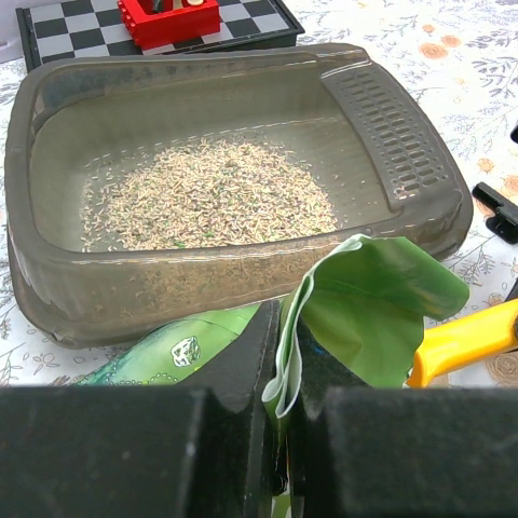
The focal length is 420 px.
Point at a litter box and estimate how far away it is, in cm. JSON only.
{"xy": [318, 101], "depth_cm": 46.2}
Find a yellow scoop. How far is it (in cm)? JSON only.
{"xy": [481, 335], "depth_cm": 20.2}
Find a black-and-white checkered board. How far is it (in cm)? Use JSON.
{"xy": [79, 27], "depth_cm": 49.2}
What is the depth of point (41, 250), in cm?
24.4
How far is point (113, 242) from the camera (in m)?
0.382
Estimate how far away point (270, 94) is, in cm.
44.4
